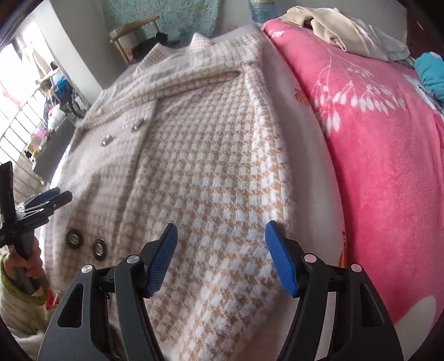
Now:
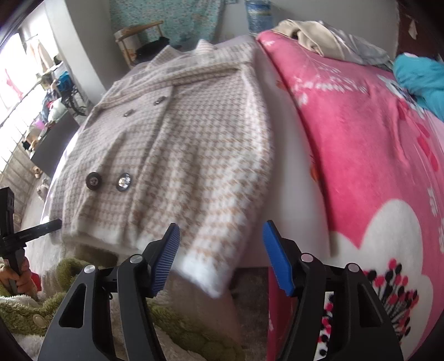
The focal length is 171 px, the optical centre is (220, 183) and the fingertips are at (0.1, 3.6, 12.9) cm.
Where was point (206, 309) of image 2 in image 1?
out of view
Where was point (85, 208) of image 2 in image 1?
[68, 268]
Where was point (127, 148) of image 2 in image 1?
[100, 201]
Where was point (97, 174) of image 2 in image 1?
[76, 231]
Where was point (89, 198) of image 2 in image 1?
[71, 258]
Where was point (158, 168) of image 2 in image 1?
[134, 240]
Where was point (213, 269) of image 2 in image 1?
out of view
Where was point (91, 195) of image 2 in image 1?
[72, 254]
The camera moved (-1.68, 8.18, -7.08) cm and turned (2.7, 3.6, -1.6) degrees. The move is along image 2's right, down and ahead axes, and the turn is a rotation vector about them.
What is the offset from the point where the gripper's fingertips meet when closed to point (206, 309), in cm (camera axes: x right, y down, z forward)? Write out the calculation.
Same point in image 1: out of view, so can't triangulate
Estimated depth ≈ 16.3 cm
Right of the camera ≈ -1.6 cm
Down from the camera ≈ 14.9 cm
From the fingertips = (right, down, depth) - fingertips = (-1.6, 14.9, 16.3) - (0.1, 3.6, 12.9) = (-1.7, 11.3, 3.4) cm
If I closed now, would that point be between the fingertips? no
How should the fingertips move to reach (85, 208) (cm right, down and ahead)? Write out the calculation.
Same point in image 1: (68, 268)
Lens distortion: too large to triangulate
Estimated depth ≈ 18.8 cm
Right of the camera ≈ -19.3 cm
Down from the camera ≈ 3.6 cm
From the fingertips = (right, down, depth) - fingertips = (-19.3, 3.6, 18.8) - (0.1, 3.6, 12.9) = (-19.4, 0.0, 5.9) cm
If I closed now, would that point be between the fingertips? no
